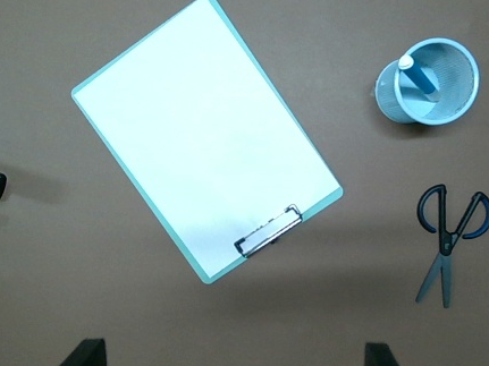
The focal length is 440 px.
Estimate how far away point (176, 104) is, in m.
0.562
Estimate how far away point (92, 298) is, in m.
0.592
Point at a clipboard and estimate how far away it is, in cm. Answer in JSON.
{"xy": [186, 109], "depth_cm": 56.3}
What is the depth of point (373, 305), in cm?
58.3
